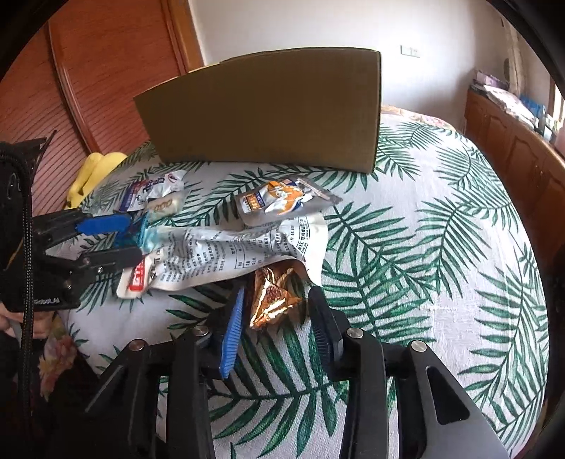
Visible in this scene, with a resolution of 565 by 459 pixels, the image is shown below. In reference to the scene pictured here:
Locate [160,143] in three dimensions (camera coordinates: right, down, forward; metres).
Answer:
(-0.169, -0.132, 0.266)

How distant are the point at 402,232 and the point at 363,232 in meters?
0.033

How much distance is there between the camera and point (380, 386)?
4.5 centimetres

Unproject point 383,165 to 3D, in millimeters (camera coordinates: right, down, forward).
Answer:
(116, -75, 209)

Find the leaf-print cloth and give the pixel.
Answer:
[441, 282]

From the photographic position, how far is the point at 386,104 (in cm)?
152.6

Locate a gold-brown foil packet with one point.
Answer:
[272, 300]

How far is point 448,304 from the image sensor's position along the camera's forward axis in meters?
0.104

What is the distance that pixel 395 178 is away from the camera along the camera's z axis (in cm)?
19.2

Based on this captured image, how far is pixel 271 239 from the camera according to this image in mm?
135

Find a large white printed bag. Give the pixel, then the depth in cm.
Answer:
[240,254], 13.6 cm

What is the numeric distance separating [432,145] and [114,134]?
3.519 ft

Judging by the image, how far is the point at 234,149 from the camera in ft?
0.775

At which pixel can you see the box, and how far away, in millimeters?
[265, 109], 183 millimeters

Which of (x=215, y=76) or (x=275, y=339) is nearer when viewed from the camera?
(x=275, y=339)

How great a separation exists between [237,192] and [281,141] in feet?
0.228

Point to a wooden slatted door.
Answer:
(106, 71)

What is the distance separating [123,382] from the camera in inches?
1.74

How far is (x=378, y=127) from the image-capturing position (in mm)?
160

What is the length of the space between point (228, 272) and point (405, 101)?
6.976 feet

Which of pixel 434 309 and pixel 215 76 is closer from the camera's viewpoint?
pixel 434 309

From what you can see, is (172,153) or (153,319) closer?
(153,319)
